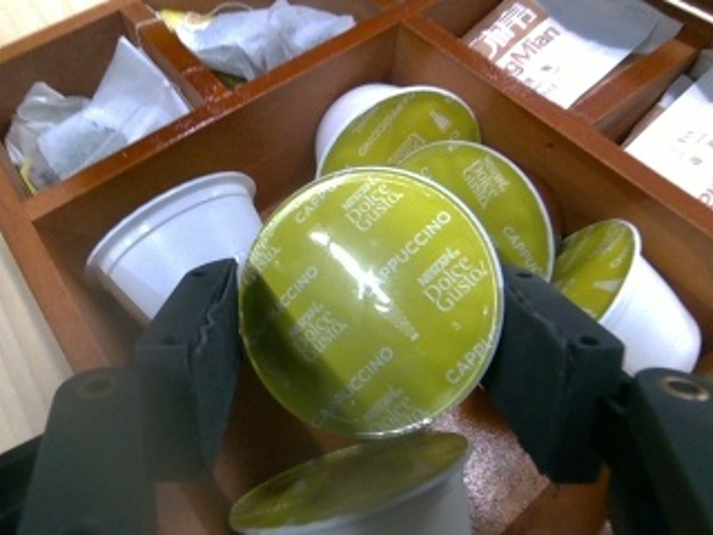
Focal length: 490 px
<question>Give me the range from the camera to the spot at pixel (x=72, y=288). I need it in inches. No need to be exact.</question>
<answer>4 inches.</answer>
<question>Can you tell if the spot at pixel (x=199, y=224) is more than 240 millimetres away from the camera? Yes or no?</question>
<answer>No.</answer>
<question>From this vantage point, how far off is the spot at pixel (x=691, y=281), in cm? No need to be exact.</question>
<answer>12 centimetres.</answer>
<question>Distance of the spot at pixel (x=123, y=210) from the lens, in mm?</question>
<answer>125 millimetres.</answer>
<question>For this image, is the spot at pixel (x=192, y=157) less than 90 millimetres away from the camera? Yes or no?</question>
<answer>No.</answer>
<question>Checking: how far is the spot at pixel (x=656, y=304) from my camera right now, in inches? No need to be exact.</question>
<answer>4 inches.</answer>
